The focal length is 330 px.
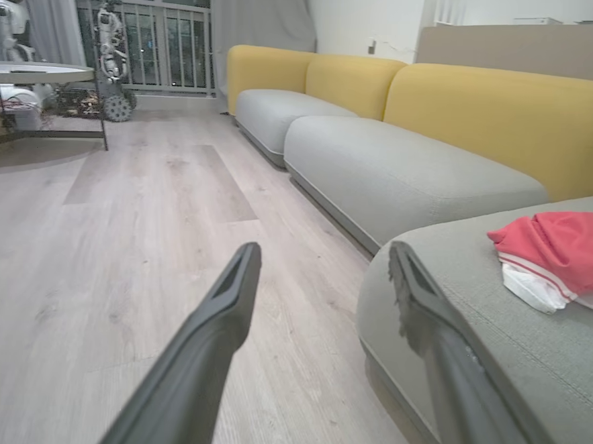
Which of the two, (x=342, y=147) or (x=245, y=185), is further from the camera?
(x=245, y=185)

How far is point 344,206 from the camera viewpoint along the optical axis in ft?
4.04

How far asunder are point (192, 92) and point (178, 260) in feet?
9.82

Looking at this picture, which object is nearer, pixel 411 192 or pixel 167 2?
pixel 411 192

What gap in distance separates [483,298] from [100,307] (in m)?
0.90

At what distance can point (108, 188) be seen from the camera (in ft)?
5.18

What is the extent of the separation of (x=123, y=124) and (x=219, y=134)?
0.77 metres

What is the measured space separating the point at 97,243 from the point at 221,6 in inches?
112.68

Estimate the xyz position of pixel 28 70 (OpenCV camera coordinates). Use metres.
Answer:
(-1.276, -0.722, 1.623)

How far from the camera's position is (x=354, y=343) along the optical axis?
81.6 cm

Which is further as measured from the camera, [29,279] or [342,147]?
[342,147]

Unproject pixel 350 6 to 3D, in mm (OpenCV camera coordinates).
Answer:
(438, -1776, 2585)

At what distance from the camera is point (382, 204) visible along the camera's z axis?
1002 millimetres

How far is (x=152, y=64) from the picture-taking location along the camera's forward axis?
336.1 cm

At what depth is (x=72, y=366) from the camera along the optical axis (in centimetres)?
73.4

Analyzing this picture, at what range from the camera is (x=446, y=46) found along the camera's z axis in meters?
1.70

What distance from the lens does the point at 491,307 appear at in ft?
1.44
